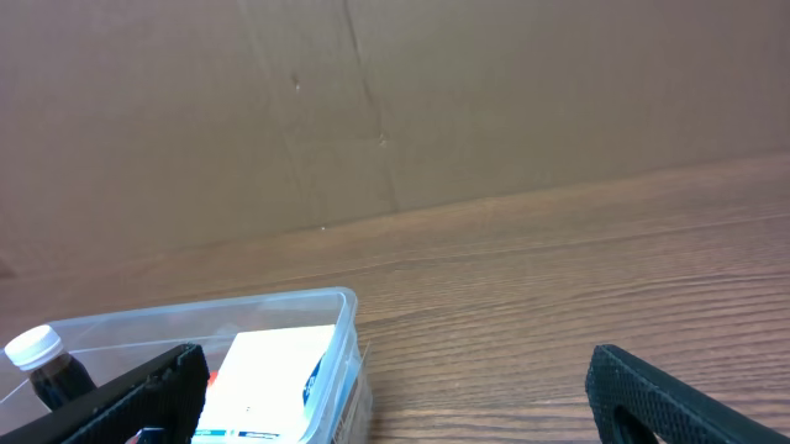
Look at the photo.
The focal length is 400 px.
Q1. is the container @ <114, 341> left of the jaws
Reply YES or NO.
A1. YES

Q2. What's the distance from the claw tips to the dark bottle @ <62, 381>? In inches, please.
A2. Estimated at 14.1 in.

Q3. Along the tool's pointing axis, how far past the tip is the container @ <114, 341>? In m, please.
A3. I'd say 0.217 m.

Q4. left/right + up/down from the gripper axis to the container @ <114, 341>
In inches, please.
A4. Shift 10.3 in left and 7.3 in down.

